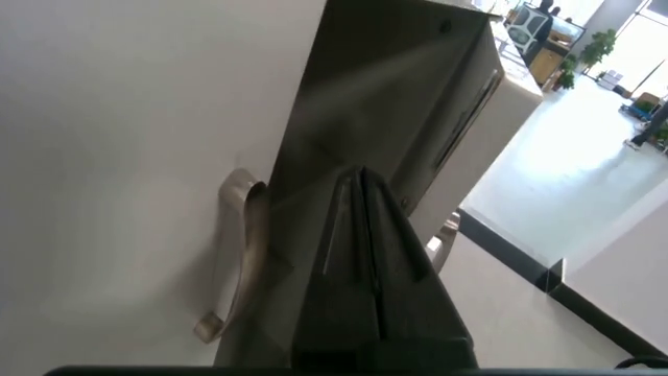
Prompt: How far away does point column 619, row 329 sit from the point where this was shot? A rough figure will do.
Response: It's 113 cm away.

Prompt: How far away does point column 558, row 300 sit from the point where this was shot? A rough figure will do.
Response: It's 123 cm away.

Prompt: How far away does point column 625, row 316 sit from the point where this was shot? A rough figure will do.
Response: It's 113 cm away.

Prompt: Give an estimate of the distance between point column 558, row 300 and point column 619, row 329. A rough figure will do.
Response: Straight line: 18 cm.

